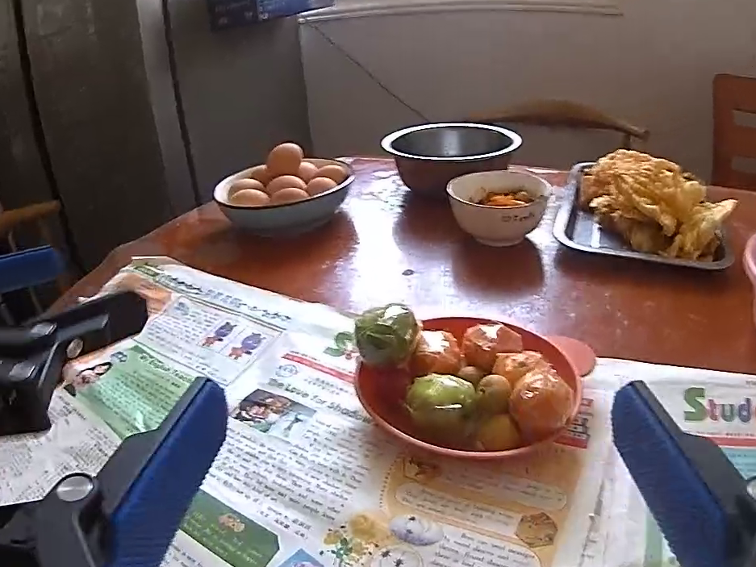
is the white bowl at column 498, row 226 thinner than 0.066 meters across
No
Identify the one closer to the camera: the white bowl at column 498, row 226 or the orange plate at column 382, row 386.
orange plate
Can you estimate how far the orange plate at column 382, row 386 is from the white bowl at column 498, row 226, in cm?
24.6
